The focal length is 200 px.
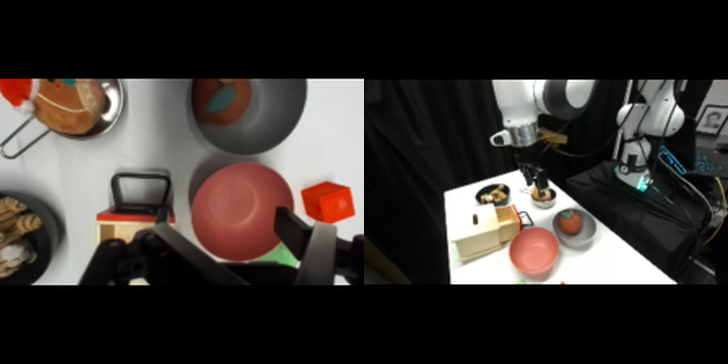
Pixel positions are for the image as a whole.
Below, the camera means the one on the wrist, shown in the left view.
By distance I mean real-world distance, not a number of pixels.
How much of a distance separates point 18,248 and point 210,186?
13.97 inches

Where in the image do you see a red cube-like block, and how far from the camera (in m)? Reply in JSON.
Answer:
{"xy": [328, 202], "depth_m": 0.346}

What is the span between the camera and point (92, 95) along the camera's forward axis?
27.6 centimetres

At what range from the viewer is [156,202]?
0.383 meters

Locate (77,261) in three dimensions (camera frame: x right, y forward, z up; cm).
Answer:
(-21.0, 39.9, -16.1)

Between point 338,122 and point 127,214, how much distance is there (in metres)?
0.419

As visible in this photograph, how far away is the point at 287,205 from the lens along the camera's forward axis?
33.9cm

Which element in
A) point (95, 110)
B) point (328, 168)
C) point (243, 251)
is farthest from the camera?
point (328, 168)

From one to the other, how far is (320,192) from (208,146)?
22.0 cm

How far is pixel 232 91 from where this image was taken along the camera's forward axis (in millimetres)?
343

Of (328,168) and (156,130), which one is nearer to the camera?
(156,130)

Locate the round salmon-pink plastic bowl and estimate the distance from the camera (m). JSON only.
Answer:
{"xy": [241, 207], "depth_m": 0.393}

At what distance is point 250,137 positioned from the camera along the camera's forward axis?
13.91 inches

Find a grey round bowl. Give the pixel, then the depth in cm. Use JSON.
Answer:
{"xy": [269, 122], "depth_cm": 34.3}

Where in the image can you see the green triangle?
(279, 258)

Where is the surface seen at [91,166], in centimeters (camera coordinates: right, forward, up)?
(-16.6, 36.2, 2.8)

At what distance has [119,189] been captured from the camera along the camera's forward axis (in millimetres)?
372

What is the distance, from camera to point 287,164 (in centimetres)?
38.4

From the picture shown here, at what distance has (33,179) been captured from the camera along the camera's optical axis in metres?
0.361

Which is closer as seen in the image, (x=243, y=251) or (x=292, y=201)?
(x=292, y=201)

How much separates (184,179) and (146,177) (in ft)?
0.237
